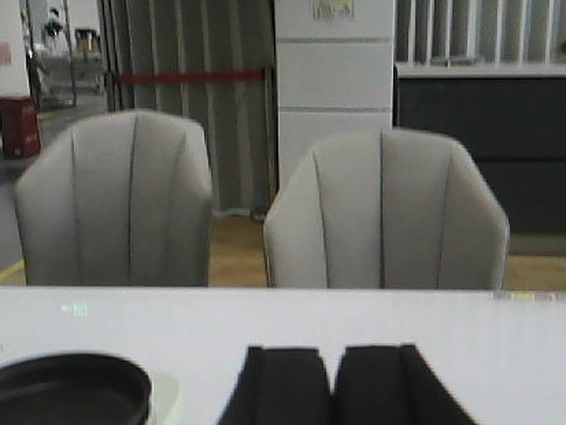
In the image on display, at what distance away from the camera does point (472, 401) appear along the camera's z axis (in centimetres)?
67.0

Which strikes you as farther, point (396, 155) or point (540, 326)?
point (396, 155)

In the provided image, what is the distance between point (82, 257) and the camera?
1.716 m

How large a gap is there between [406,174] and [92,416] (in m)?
0.944

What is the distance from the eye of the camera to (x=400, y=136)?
55.61 inches

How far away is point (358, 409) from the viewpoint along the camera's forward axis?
0.326 ft

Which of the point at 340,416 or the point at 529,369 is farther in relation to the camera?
the point at 529,369

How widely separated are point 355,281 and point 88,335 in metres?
0.665

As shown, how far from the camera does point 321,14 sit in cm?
315.1

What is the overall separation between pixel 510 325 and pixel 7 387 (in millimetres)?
576

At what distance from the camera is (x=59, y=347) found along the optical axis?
0.814 metres

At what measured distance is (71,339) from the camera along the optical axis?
834 mm

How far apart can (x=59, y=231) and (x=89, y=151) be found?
0.680 feet

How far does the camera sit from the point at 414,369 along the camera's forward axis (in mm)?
108

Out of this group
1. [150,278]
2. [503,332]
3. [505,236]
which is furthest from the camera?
[150,278]

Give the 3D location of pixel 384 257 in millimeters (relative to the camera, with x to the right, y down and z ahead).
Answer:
(211, 93, 1394)

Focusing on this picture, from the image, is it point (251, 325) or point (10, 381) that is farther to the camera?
point (251, 325)

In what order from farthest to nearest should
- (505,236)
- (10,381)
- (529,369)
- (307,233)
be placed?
(307,233), (505,236), (529,369), (10,381)

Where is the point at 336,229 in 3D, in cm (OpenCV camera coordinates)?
(10.9, 3.5, 137.4)

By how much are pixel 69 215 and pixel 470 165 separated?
968 millimetres

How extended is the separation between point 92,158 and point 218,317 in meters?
0.941

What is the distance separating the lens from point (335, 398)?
10.4cm

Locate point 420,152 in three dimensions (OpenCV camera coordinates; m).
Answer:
(0.282, -0.123, 1.377)
